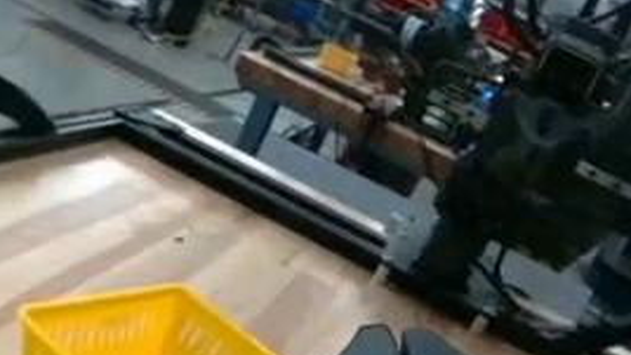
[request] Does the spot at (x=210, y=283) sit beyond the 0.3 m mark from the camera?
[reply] yes
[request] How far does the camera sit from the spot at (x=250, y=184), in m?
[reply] Somewhere near 0.797 m.
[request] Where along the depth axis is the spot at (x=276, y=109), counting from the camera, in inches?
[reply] About 75.2 in from the camera.
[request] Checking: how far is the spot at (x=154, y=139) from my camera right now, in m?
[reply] About 0.803 m from the camera.
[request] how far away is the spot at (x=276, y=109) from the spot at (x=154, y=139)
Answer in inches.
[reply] Roughly 44.0 in in a straight line.
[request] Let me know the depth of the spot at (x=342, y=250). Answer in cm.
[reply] Estimated at 76.6 cm.
